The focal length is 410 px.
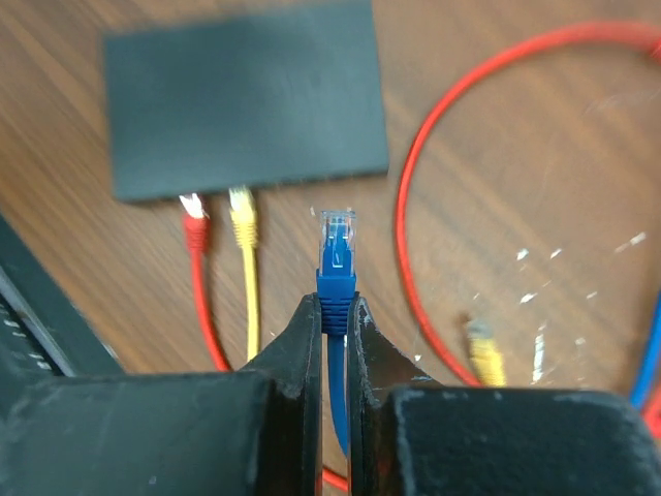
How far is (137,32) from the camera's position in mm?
231

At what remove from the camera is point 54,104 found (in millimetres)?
260

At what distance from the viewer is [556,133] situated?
24.0cm

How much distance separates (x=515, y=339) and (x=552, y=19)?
19.3 centimetres

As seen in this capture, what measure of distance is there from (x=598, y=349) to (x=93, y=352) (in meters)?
0.308

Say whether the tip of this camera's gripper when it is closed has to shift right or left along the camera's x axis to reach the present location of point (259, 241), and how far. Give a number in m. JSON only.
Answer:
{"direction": "left", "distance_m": 0.047}

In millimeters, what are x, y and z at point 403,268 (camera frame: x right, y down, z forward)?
(38, 8, 239)

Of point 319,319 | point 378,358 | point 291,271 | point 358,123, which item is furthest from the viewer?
point 291,271

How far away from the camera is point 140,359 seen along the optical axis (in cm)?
25.2

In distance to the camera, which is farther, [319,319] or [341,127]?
[341,127]

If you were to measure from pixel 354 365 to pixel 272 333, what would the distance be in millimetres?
168

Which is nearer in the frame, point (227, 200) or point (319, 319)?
point (319, 319)

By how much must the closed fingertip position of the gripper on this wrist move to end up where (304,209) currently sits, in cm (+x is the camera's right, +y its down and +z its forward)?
(-2.0, -4.5, 9.9)

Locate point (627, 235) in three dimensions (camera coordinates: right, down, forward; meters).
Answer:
(0.170, -0.011, 0.236)

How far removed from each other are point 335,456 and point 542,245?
0.177m

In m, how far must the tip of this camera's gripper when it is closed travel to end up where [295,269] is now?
0.102

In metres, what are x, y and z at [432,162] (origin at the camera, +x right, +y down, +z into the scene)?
(0.056, -0.055, 0.244)

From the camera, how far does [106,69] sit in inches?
9.11

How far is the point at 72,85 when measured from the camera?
259 millimetres

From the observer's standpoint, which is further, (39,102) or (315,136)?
(39,102)

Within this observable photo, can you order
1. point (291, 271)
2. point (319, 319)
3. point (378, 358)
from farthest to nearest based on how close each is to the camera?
point (291, 271) > point (319, 319) > point (378, 358)

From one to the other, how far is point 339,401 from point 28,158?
0.856 feet

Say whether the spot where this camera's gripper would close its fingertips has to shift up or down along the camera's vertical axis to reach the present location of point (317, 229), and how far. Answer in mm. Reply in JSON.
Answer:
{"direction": "up", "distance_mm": 33}

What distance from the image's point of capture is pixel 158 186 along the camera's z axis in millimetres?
228

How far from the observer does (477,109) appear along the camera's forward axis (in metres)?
0.243

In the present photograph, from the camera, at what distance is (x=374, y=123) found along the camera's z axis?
22.2 centimetres

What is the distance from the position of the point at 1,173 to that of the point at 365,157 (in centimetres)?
23.7
